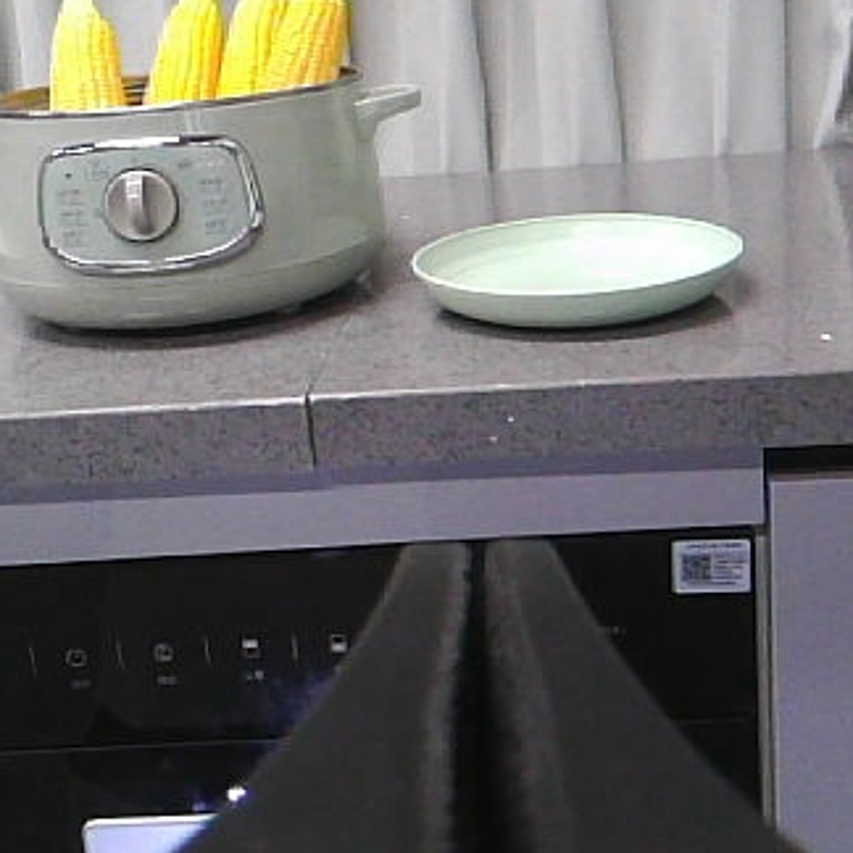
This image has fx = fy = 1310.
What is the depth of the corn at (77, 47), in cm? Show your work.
Physical size ≈ 4.1 cm
Edges: (51, 47), (117, 47)
Apparent size = 117 - 51 = 66 px
Depth = focal length · physical size / apparent size = 1310 · 4.1 / 66 = 81.4 cm
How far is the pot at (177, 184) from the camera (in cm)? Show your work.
Physical size ≈ 12.2 cm
Edges: (173, 104), (186, 322)
Apparent size = √((186 - 173)² + (322 - 104)²) = 218 px
Depth = focal length · physical size / apparent size = 1310 · 12.2 / 218 = 73.3 cm
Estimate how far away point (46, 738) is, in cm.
72.0
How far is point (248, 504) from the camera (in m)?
0.673
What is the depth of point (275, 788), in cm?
7.7
